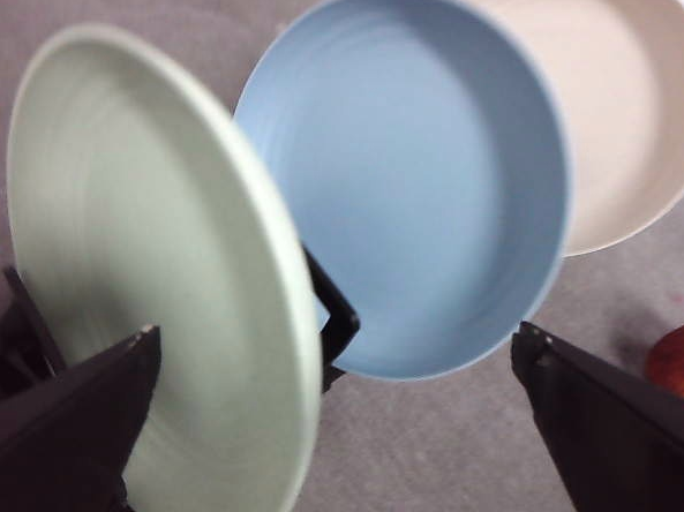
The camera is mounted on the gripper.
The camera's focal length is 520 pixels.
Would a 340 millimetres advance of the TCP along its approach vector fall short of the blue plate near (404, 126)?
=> no
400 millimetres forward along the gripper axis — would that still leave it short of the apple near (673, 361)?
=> no
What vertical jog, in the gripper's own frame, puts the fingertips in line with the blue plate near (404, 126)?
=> 29 millimetres up
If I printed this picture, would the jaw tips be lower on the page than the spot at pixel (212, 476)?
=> no
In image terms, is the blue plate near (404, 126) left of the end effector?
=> no
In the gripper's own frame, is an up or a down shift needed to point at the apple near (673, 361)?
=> down
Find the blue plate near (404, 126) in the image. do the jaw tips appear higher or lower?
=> lower
